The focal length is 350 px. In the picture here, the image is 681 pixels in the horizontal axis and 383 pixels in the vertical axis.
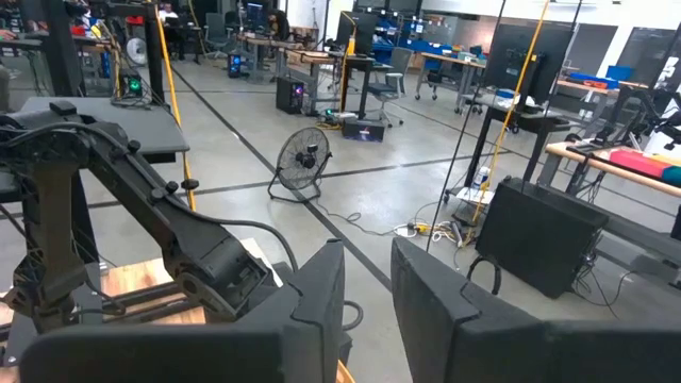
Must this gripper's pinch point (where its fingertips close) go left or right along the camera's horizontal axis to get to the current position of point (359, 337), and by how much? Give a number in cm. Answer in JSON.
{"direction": "right", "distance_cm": 9.9}

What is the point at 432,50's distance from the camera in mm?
5774

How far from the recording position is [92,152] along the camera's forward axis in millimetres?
371

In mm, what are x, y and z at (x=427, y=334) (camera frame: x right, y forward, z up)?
(20, 76, -31)

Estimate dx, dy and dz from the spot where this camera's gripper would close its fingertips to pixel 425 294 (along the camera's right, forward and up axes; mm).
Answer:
(9, -33, -4)

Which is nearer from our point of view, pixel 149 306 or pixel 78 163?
pixel 78 163

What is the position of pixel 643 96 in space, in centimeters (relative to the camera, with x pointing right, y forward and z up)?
(203.2, 226.8, 65.0)

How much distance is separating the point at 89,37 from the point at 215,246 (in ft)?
12.54

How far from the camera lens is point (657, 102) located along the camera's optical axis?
89.55 inches

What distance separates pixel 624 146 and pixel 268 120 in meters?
3.90

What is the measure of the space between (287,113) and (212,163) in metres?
2.14

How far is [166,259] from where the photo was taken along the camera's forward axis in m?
0.39

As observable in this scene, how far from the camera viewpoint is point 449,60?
5608mm

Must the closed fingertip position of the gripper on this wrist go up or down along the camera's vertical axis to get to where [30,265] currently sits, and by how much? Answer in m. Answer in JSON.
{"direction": "down", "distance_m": 0.086}

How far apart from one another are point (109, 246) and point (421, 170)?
3003 millimetres

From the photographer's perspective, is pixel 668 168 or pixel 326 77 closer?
pixel 668 168

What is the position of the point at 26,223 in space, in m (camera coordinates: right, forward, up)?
(-0.417, 0.458, -0.040)

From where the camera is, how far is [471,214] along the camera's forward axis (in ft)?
9.26

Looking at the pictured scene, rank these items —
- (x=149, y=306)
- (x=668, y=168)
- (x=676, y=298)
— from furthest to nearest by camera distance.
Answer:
(x=676, y=298) → (x=668, y=168) → (x=149, y=306)

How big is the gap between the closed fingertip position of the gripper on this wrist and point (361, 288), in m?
2.02

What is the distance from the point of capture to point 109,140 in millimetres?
382

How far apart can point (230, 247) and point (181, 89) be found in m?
6.18

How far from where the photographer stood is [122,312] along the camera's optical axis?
636mm

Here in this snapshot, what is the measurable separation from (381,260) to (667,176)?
5.435 feet

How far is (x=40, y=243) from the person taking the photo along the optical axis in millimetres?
475

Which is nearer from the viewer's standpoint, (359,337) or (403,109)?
(359,337)

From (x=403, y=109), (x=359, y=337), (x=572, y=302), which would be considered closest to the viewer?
(x=359, y=337)
